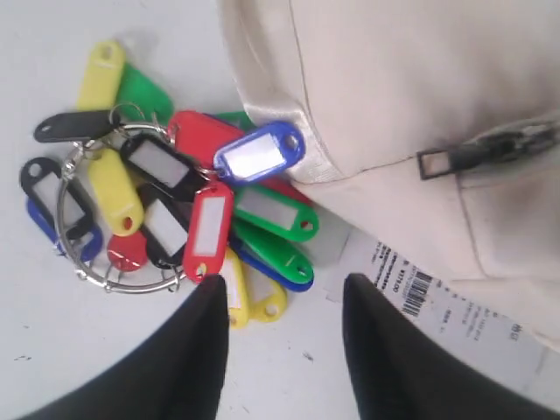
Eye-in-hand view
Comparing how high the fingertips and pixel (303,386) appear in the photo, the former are higher.
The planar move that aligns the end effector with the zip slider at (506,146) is 73 millimeters to the right and 35 millimeters up.
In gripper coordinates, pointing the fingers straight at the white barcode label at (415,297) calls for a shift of 66 millimeters to the right and 54 millimeters down.
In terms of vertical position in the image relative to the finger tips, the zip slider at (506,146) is further up.
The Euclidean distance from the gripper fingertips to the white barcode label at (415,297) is 119 millimeters.
